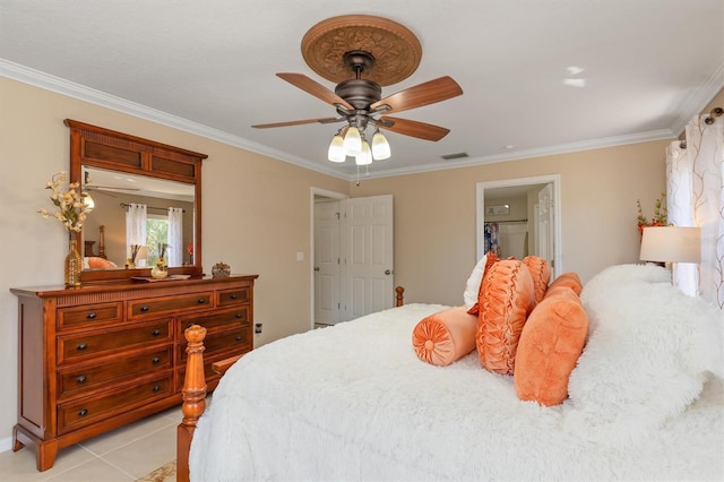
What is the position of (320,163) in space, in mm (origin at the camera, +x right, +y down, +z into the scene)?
(-547, -1027, 4969)

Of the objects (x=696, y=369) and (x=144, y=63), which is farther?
(x=144, y=63)

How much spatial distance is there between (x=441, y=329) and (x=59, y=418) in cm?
232

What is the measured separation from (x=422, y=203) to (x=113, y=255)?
362 centimetres

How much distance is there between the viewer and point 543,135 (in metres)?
3.80

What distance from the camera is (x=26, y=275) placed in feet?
8.09

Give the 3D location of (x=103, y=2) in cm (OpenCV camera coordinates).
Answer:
(-123, -113, 178)

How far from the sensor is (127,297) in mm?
2551

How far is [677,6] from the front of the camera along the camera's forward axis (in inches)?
71.2

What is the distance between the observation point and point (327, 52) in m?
2.02

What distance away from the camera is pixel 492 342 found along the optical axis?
4.84 feet

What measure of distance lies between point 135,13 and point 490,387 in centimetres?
234

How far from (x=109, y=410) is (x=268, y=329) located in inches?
73.7

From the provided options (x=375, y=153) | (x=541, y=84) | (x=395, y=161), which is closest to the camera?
(x=375, y=153)

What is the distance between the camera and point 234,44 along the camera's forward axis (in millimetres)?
2129

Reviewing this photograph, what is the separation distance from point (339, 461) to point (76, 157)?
276cm

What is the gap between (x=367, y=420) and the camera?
48.1 inches

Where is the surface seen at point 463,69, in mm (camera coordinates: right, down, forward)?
(656, -1111, 2430)

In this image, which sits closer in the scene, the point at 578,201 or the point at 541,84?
the point at 541,84

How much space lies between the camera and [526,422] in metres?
1.10

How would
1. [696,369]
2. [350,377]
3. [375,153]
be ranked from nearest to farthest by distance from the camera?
1. [696,369]
2. [350,377]
3. [375,153]

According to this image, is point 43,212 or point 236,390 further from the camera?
point 43,212

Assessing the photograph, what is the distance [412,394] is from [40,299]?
7.39ft
